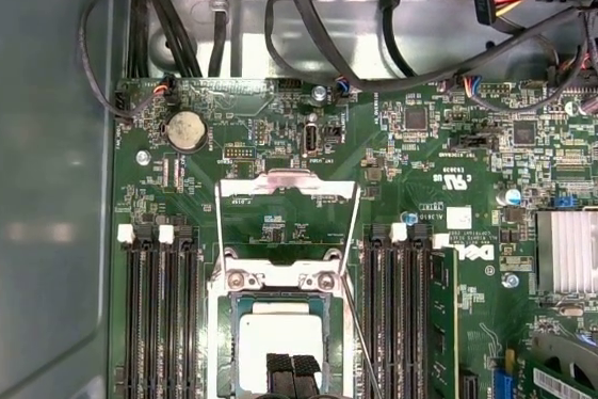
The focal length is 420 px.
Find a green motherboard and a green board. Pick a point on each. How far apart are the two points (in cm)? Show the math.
Green motherboard: at (445, 182), depth ≈ 22.4 cm
Green board: at (425, 155), depth ≈ 22.5 cm
Gap in the image plane ≈ 1.8 cm
Depth gap = 22.5 − 22.4 = 0.1 cm
Total distance = √(gap in the image plane² + depth gap²) = √(1.8² + 0.1²) = 1.8 cm
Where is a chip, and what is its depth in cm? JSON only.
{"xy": [416, 115], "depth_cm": 22.6}
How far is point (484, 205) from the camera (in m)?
0.222
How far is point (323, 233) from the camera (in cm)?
22.3
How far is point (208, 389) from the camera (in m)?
0.219
